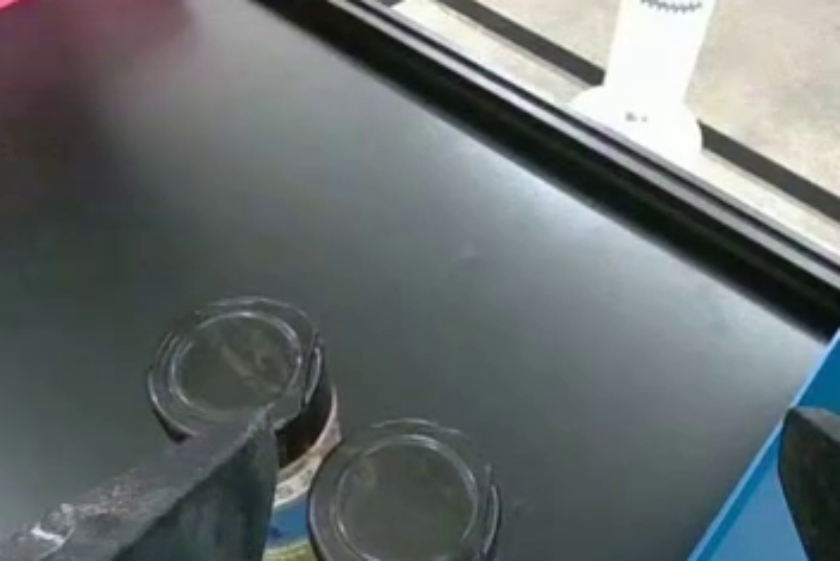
Q1. Is the black-capped spice jar located at (406, 490) on the gripper's line, within 2.1 cm? True or false?
A1. False

Q2. How far should the end effector advance along its axis to be level with the black-capped spice jar located at (406, 490) in centimetres? A rough figure will do. Number only.
A2. 6

